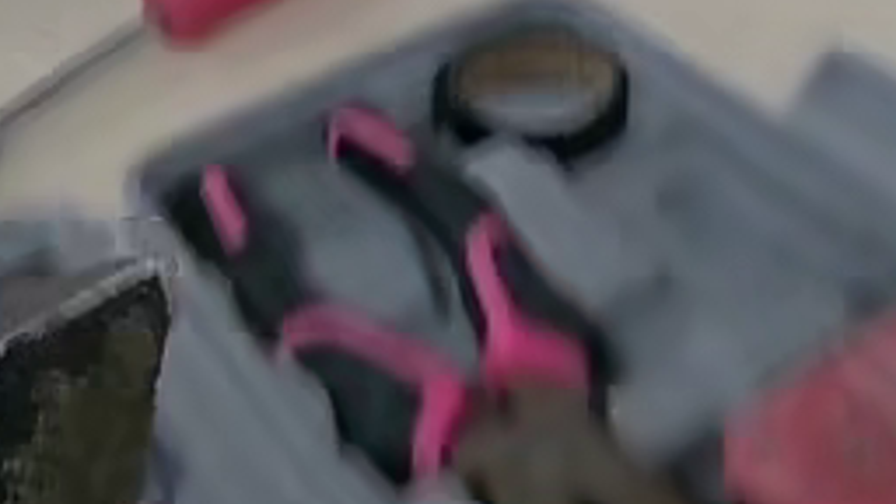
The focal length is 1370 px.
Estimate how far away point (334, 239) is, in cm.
27.2
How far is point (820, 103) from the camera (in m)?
0.270
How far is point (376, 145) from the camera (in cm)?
28.4
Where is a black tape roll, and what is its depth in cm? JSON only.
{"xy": [544, 82], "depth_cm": 30.1}
